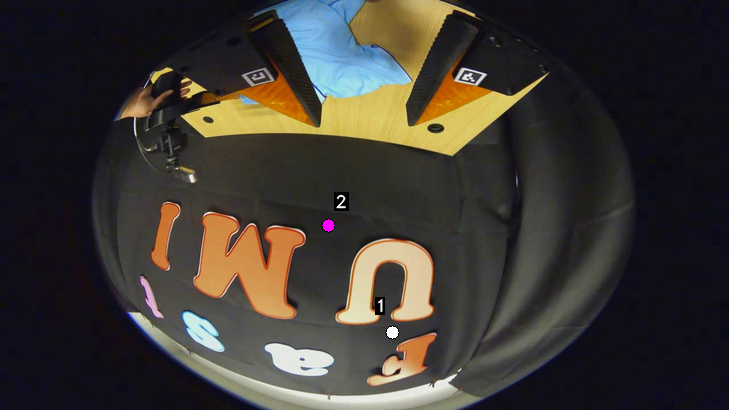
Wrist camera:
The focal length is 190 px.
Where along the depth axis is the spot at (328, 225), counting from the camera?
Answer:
Around 49.7 centimeters
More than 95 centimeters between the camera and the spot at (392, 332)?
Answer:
No
